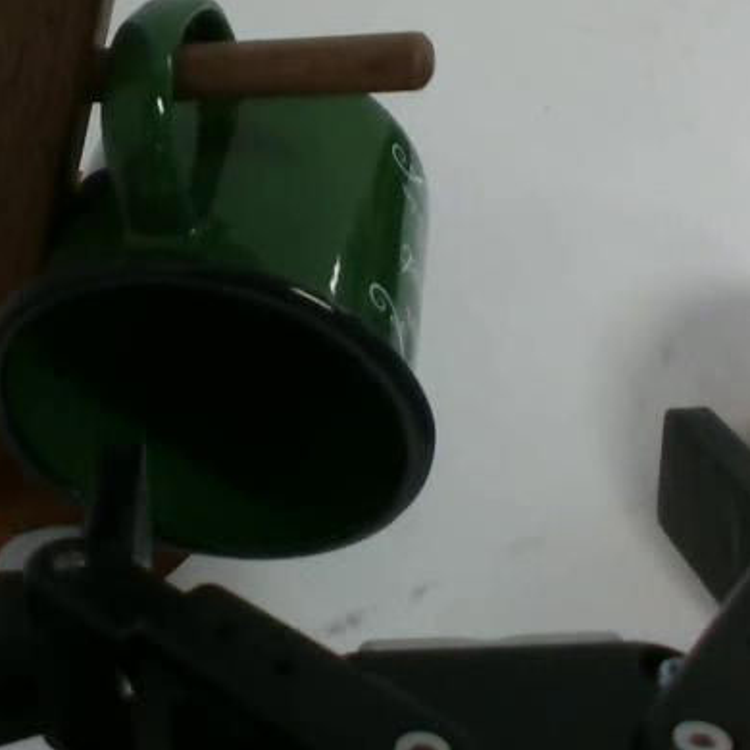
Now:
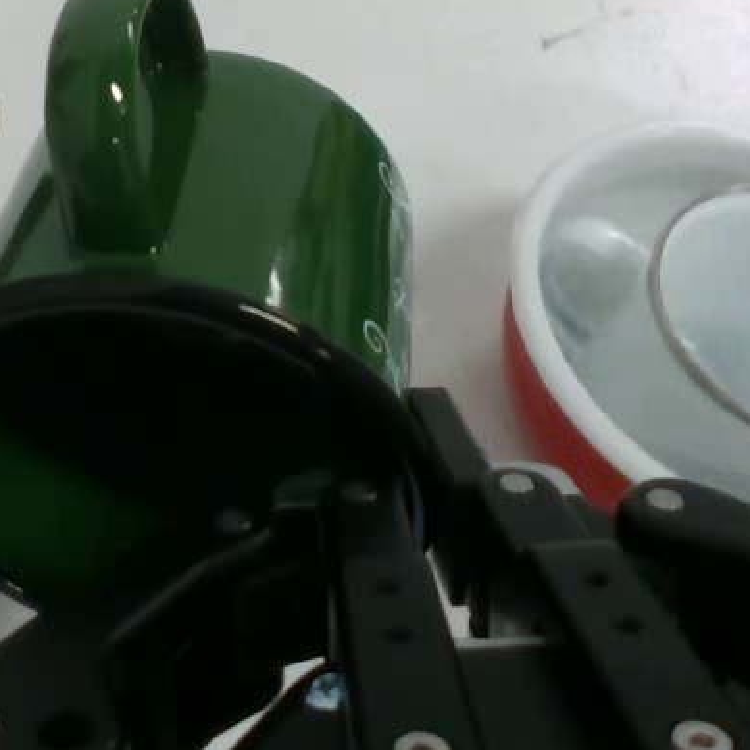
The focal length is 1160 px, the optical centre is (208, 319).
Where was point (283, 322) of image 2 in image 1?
moved
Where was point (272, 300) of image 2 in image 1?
moved
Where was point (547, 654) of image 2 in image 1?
on the gripper
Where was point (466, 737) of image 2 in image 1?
on the gripper
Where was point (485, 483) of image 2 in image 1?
on the gripper
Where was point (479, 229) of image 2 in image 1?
[723, 312]
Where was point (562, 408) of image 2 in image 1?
out of view
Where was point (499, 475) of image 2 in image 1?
on the gripper
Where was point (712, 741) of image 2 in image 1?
on the gripper
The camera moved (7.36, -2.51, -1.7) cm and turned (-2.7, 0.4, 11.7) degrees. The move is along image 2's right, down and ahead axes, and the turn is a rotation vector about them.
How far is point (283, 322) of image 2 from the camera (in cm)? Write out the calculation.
Match in image 1: it moved, so can't triangulate
Estimated depth ≈ 15.5 cm
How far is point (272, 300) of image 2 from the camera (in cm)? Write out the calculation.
Match in image 1: it moved, so can't triangulate
Estimated depth ≈ 15.7 cm
